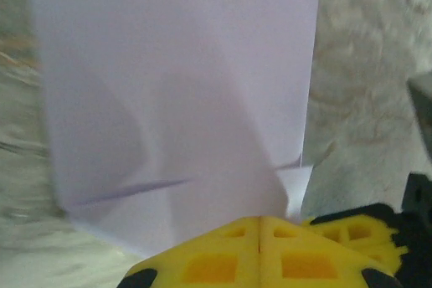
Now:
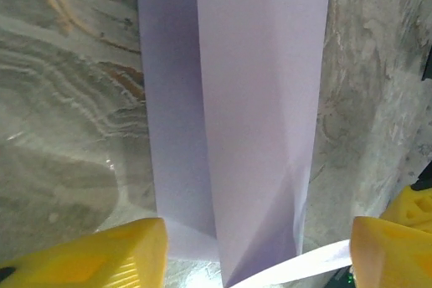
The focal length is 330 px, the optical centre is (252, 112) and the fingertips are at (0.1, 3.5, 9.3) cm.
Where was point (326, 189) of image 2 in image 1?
[355, 174]
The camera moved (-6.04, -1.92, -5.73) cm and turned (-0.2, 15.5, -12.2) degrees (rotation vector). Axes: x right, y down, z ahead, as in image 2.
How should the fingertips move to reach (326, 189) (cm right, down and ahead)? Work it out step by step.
Same point in image 1: (355, 174)
Lens distortion: small
Corrected for the turn = (355, 174) rotated by (0.2, -15.5, 12.2) degrees = (249, 181)
Parallax in x = 249 − 326 = -77 px
Pixels from centre = 249 − 252 = -3 px
Depth = (focal length × move right − pixels from centre × move ahead) ÷ parallax = (330 × (-6.04) − (-3) × (-5.73)) ÷ (-77) = (-1993.2 − 17.19) ÷ (-77) = -2010.39 ÷ (-77) = 26.1 cm
Right of the camera = (x − centre x) × depth ÷ focal length = (326 − 252) × 26.1 ÷ 330 = 5.9 cm
Down from the camera = (y − centre y) × depth ÷ focal length = (189 − 112) × 26.1 ÷ 330 = 6.1 cm
From the fingertips = (right, down, depth) − fingertips = (5.9, 6.1, 26.1) − (0.1, 3.5, 9.3) = (5.8, 2.6, 16.8) cm
Between the fingers? no
